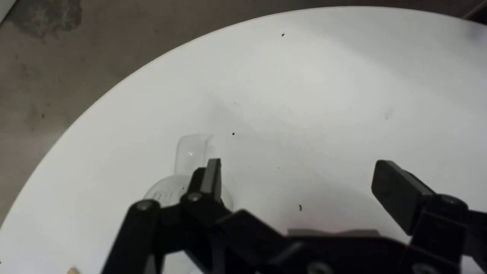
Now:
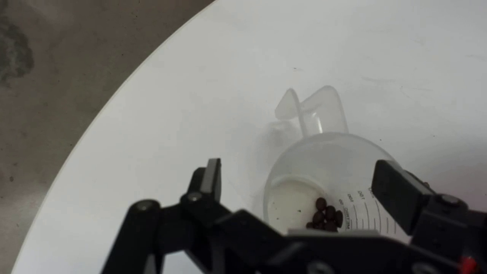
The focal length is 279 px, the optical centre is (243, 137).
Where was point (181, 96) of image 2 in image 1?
[156, 102]
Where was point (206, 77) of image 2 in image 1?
[176, 92]
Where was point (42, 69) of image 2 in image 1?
[87, 28]
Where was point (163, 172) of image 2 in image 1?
[131, 151]
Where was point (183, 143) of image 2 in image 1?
[149, 135]
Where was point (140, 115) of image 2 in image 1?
[126, 108]
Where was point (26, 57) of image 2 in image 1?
[76, 15]
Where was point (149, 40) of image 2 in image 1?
[182, 24]
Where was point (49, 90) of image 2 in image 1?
[89, 48]
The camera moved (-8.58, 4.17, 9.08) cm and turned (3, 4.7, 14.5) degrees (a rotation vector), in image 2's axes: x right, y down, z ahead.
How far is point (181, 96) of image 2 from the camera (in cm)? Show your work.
In image 1: (156, 102)
Lens distortion: small
With the camera's turn undone = (156, 102) rotated by (-3, -4.7, -14.5) degrees = (126, 142)
Disparity in x = 126 - 181 = -55 px
Pixels from centre = 126 - 243 = -117 px
Depth = (focal length * move right - pixels from centre * move ahead) / disparity = (279 * (-8.58) - (-117) * 9.08) / (-55) = (-2393.82 - (-1062.36)) / (-55) = -1331.46 / (-55) = 24.2 cm
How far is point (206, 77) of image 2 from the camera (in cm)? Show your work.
In image 1: (176, 92)
Lens distortion: small
With the camera's turn undone = (176, 92) rotated by (-3, -4.7, -14.5) degrees = (144, 127)
Disparity in x = 144 - 206 = -62 px
Pixels from centre = 144 - 243 = -99 px
Depth = (focal length * move right - pixels from centre * move ahead) / disparity = (279 * (-8.58) - (-99) * 9.08) / (-62) = (-2393.82 - (-898.92)) / (-62) = -1494.9 / (-62) = 24.1 cm
